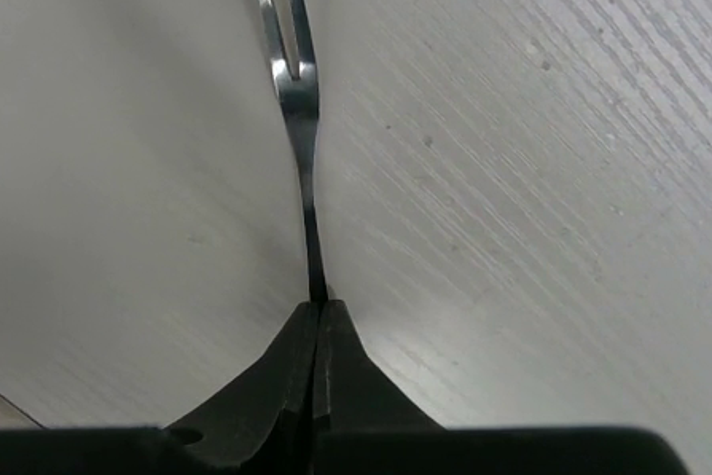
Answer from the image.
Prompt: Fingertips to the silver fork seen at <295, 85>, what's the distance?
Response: Approx. 2.1 in

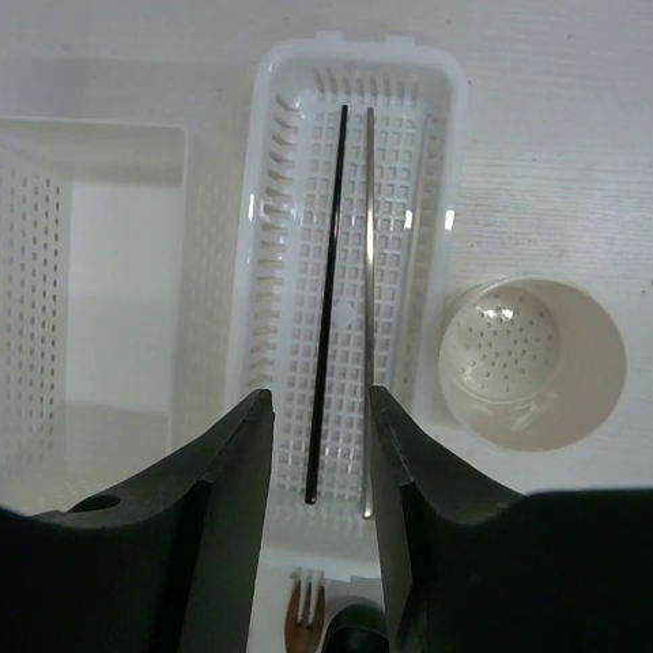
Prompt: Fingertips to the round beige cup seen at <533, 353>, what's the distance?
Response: Approx. 7.3 in

